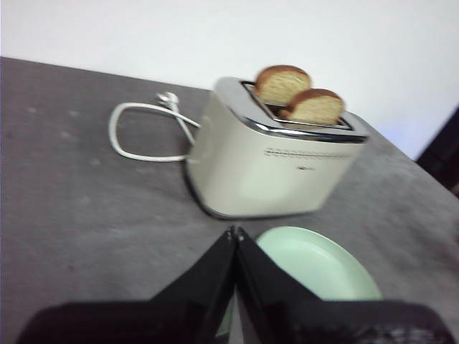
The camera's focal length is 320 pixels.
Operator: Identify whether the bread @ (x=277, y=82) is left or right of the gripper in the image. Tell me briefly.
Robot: The bread @ (x=277, y=82) lies to the gripper's right.
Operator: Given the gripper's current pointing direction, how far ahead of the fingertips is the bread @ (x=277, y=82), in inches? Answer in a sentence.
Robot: Looking down the gripper's axis, the fingertips are behind the bread @ (x=277, y=82) by 15.3 inches.
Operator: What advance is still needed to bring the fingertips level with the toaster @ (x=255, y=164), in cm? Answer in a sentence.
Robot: Only counting the approach direction, the toaster @ (x=255, y=164) is forward of the fingertip plane by 29.5 centimeters.
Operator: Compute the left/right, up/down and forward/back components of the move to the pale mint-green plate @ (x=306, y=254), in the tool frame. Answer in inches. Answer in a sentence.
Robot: Go 4.4 inches to the right, 8.8 inches down and 12.3 inches forward.
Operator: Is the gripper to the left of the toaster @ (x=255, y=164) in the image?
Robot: Yep
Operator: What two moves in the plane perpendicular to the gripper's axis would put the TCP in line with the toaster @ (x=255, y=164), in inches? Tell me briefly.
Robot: Move 1.1 inches to the right and 2.8 inches down.
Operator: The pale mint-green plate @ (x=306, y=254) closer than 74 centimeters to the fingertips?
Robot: Yep
